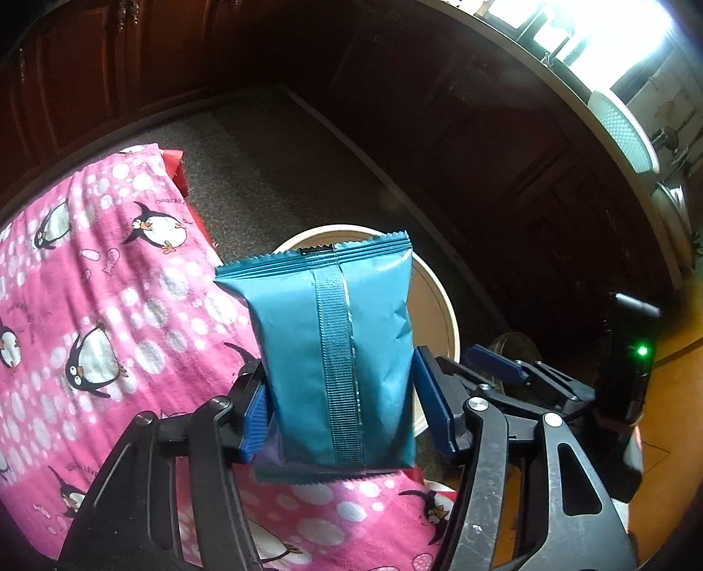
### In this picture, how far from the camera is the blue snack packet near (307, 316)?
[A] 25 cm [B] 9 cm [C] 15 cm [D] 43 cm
B

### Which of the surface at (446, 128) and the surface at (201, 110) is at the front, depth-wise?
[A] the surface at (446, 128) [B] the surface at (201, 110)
A

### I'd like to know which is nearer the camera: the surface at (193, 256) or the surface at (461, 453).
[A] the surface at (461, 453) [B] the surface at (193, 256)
A

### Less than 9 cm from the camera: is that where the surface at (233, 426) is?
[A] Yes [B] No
A

